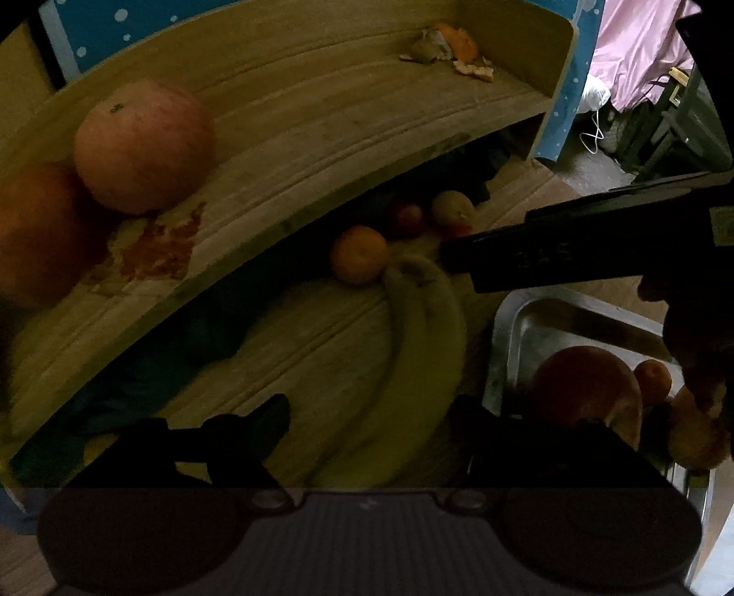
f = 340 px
**Going by the picture, should the metal tray located at column 536, row 321 be shifted left or right to make it less off-centre?**
left

**To push the large reddish fruit located at column 143, row 147 away from the small orange fruit located at column 360, row 253, which side of the large reddish fruit located at column 143, row 147 does my hand go on, right or left, from the camera's view?**
right

**When painting this scene from back to front, would the small orange fruit located at column 360, row 253 be painted after the large reddish fruit located at column 143, row 147?**
no

**After mirroring the image horizontally, which of the two has the larger x coordinate, the small orange fruit located at column 360, row 253 or the large reddish fruit located at column 143, row 147?**
the large reddish fruit

**From the viewpoint of someone looking out from the camera, is the metal tray located at column 536, row 321 on their left or right?**
right

